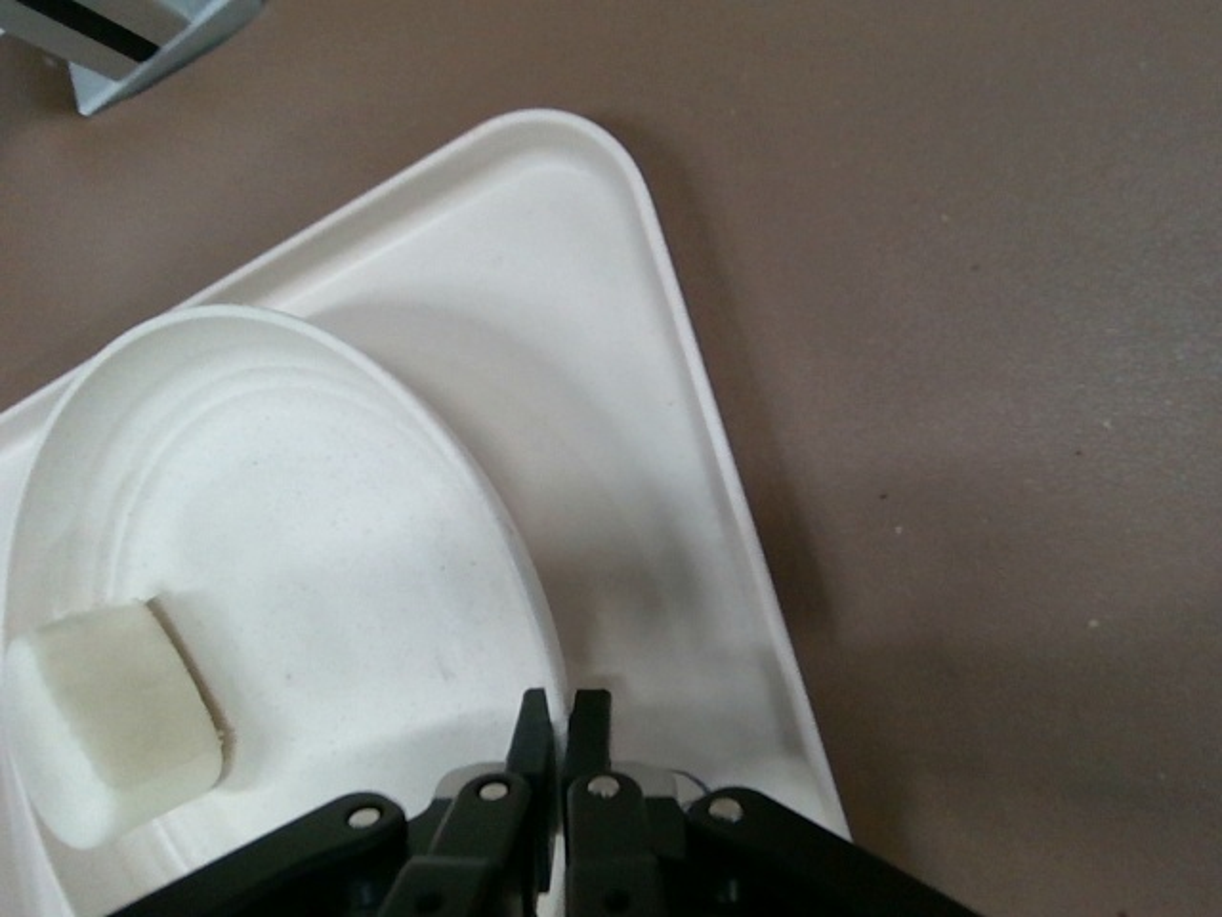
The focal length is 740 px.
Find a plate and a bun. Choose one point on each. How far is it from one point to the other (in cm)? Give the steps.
Plate: at (325, 535), depth ≈ 19.4 cm
Bun: at (111, 746), depth ≈ 18.7 cm
Offset in the image plane ≈ 7.5 cm
Depth offset = 19.4 - 18.7 = 0.7 cm
Straight-line distance = √(offset in the image plane² + depth offset²) = √(7.5² + 0.7²) = 7.5 cm
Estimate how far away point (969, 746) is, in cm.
14.2
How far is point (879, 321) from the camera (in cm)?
15.0
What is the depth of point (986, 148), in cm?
14.3
